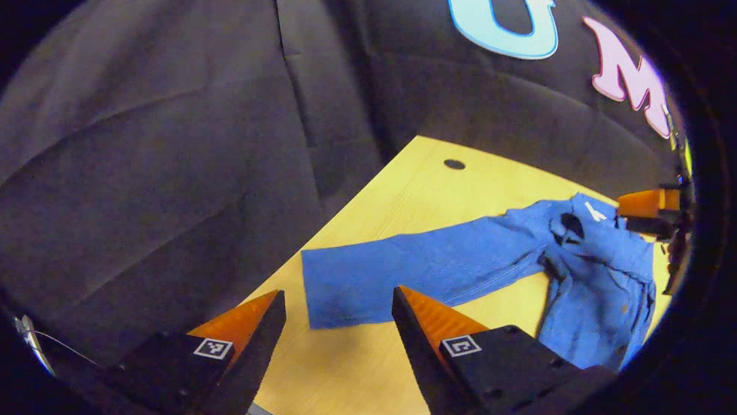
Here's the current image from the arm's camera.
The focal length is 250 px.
From the lens, pixel 535,267 is about 29 centimeters away.
Of pixel 241,329 and pixel 304,40, the more remote from the camera is pixel 304,40.
The range from the camera to pixel 218,301 is 65 centimeters.
Seen from the camera, pixel 225,209 lies at a depth of 59 centimeters.
The estimated depth of pixel 474,285 from the camera is 28 centimeters.
